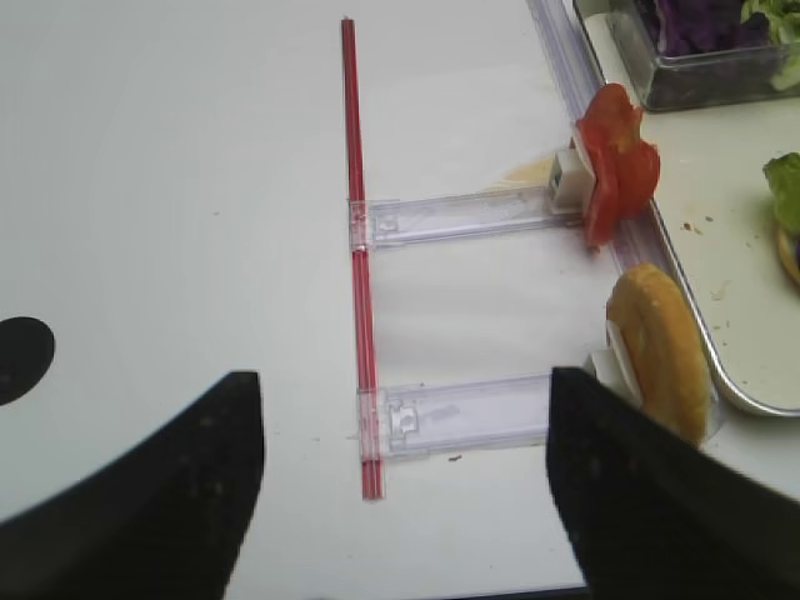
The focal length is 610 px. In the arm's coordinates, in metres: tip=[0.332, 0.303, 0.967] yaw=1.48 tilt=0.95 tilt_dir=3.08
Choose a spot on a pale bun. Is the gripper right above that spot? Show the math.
Pale bun: pixel (661, 350)
Going straight down, the gripper lands at: (417, 566)
Gap right in the image ≈ 0.106 m
Gap up in the image ≈ 0.071 m
Image right, in the arm's axes = (cos(yaw), sin(yaw)) = (cos(1.48), sin(1.48)) = (0.091, 0.996)
Image up, in the arm's axes = (-sin(yaw), cos(yaw)) = (-0.996, 0.091)
Move = gap right · image right + gap up · image up = 0.106 · (0.091, 0.996) + 0.071 · (-0.996, 0.091) = (-0.061, 0.112) m
Goal = tip + move = (0.332, 0.303) + (-0.061, 0.112) = (0.271, 0.415) m
Distance to move = √((-0.061)² + 0.112²) = 0.128 m
Lined up (within 0.02 m)? 0.128 ≥ 0.02, so no
